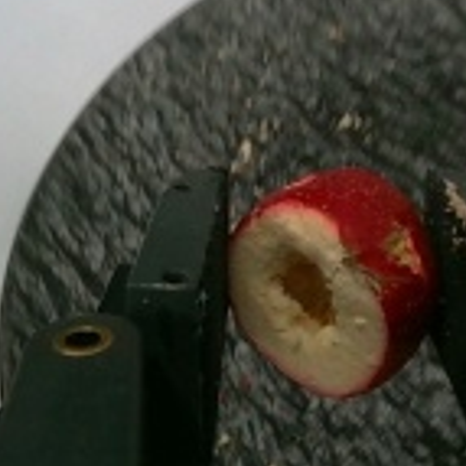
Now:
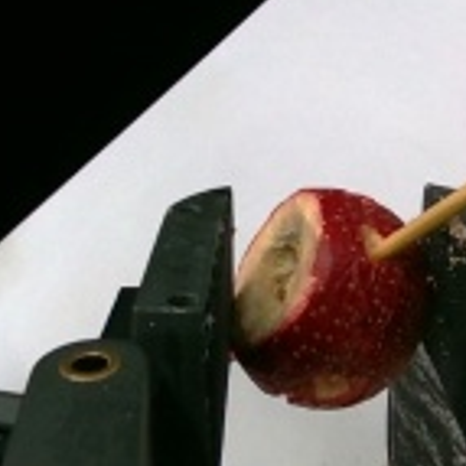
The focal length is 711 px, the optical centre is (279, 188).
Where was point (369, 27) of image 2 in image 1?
out of view
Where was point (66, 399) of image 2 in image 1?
on the gripper
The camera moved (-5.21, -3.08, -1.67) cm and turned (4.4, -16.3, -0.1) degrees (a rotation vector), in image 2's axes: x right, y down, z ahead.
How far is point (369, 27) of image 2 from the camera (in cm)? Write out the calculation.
Same point in image 1: out of view, so can't triangulate
Depth: about 41.2 cm
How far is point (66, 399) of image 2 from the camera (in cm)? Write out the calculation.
Same point in image 1: it moves with the camera, so can't triangulate
Depth: about 6.0 cm
